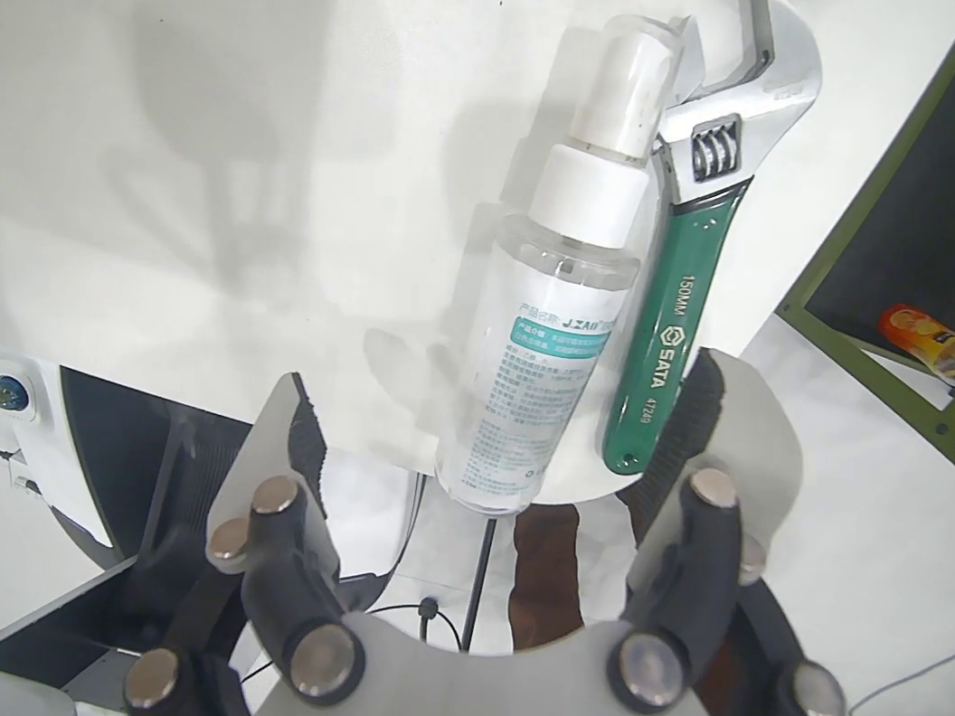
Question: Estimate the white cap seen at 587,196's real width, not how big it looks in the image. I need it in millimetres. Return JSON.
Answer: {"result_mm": 25}

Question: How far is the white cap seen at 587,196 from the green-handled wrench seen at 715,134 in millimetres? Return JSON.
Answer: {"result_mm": 43}

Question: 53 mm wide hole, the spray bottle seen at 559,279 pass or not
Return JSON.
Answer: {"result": true}

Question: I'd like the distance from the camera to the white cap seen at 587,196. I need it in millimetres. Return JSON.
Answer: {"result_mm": 101}

